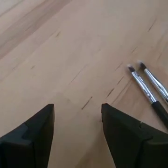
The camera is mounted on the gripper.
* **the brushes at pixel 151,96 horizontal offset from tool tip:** Right 60 mm.
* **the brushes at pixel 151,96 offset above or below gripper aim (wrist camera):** Up 5 mm.
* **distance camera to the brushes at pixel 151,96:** 122 mm.
